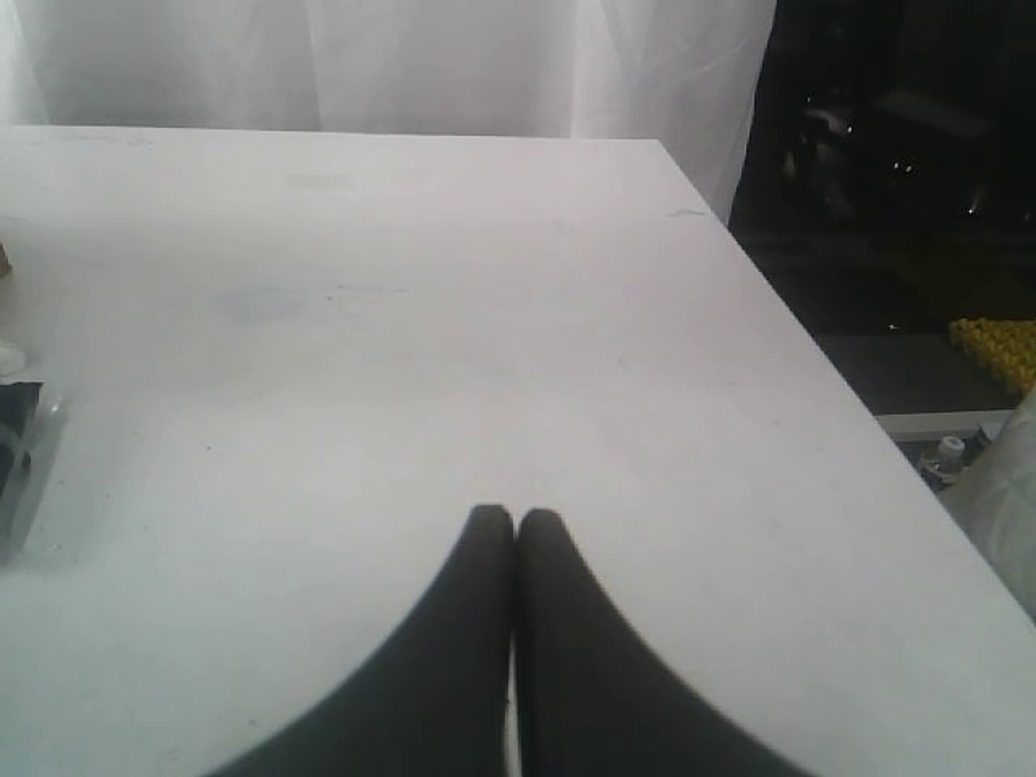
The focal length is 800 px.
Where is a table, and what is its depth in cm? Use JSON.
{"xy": [403, 356], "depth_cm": 44.2}
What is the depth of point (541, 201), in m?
0.622
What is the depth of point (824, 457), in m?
0.391
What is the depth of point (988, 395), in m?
1.754
